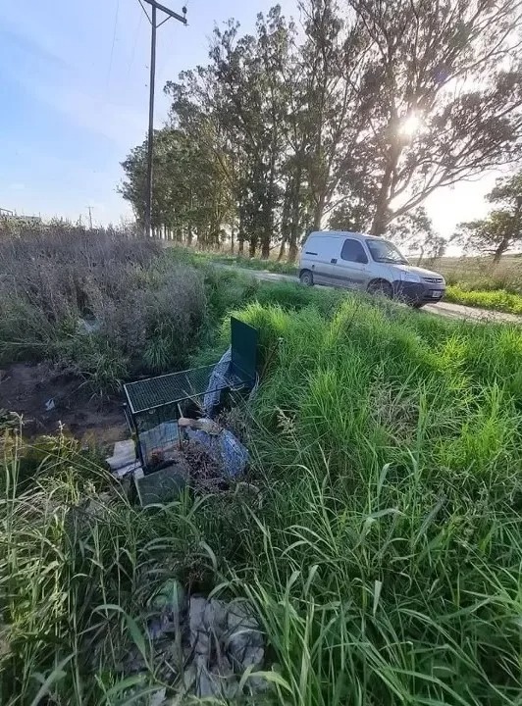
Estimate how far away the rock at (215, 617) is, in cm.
119.9
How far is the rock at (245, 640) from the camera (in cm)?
109.4
